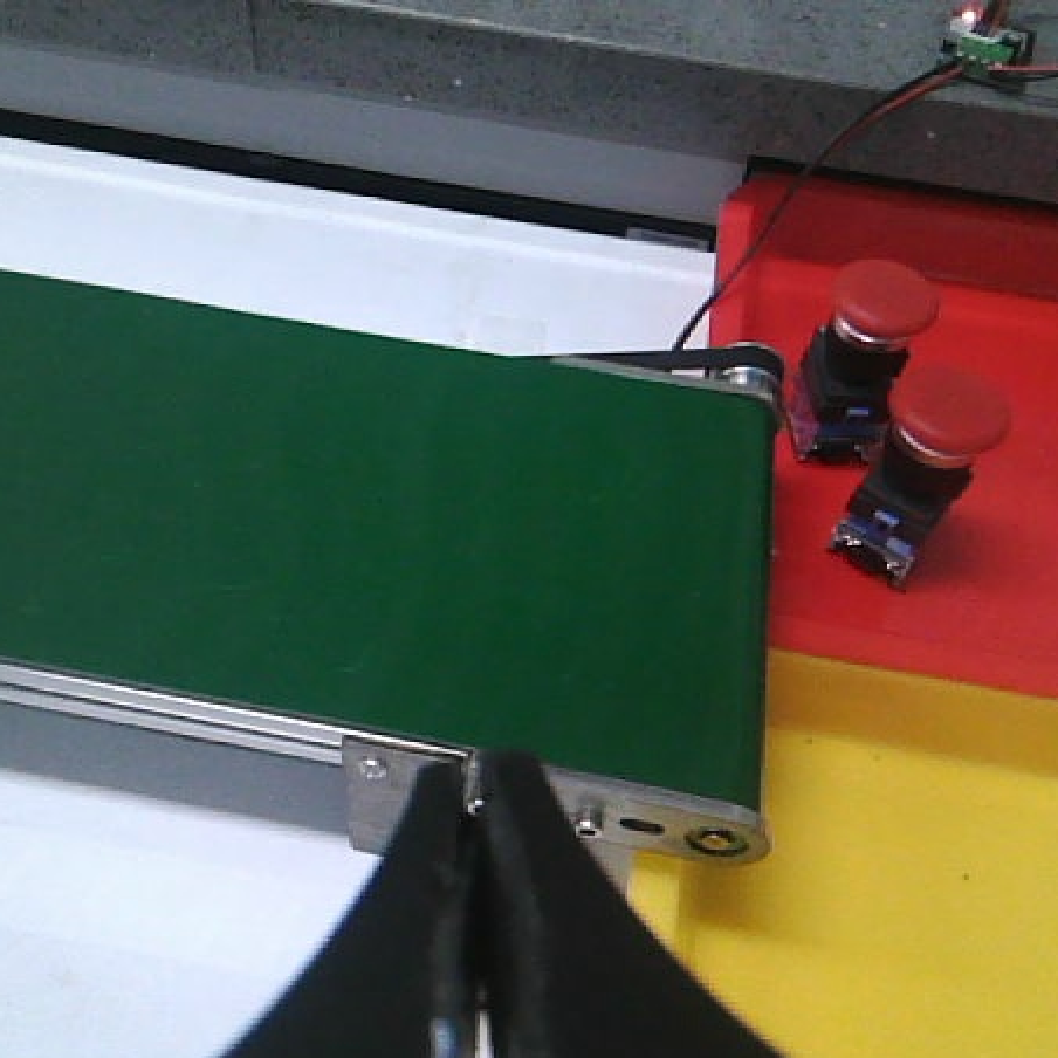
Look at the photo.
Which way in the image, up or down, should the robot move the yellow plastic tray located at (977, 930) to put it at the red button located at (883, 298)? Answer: up
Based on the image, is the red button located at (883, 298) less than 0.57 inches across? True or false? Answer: false
